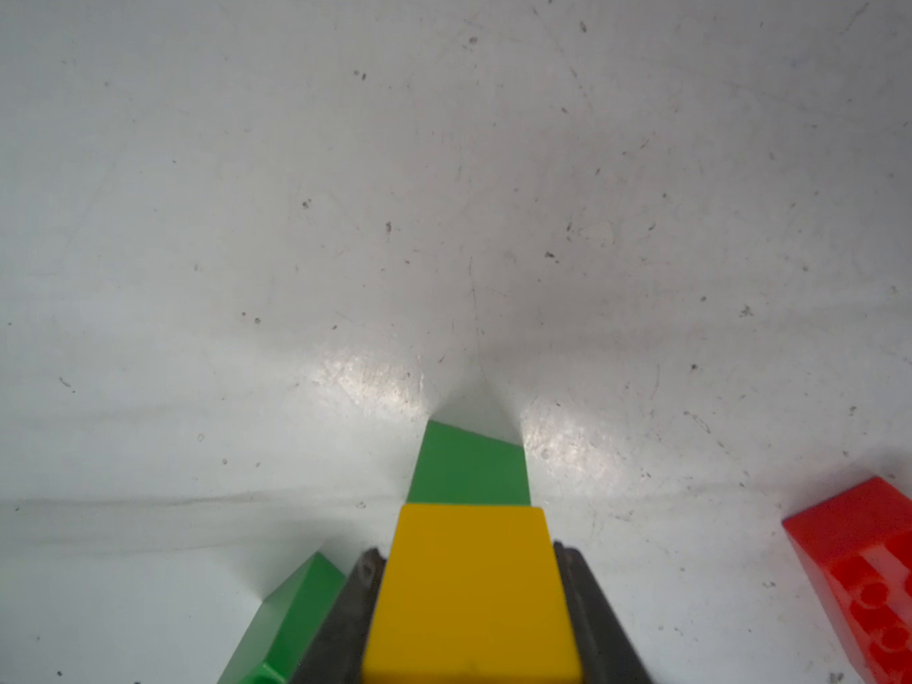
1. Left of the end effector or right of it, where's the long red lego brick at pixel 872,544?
Right
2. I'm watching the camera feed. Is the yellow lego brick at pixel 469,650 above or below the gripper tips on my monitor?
Below
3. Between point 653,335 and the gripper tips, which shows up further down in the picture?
The gripper tips
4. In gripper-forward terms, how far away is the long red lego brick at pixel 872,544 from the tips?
Approximately 2.3 centimetres
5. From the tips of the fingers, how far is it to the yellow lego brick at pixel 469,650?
Approximately 3.0 centimetres
